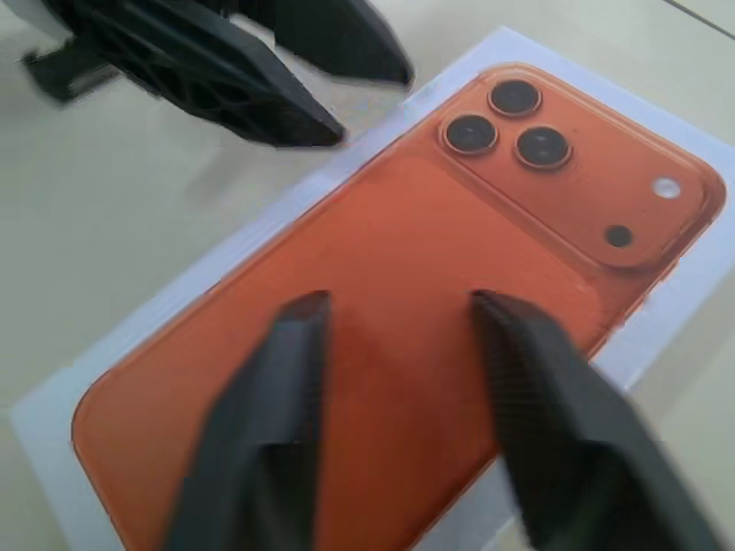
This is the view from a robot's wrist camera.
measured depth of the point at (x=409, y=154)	13.8 cm
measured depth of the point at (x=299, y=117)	11.4 cm
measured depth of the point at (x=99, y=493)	9.5 cm
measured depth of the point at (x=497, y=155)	13.4 cm
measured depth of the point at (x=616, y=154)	12.8 cm
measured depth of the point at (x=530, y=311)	8.0 cm
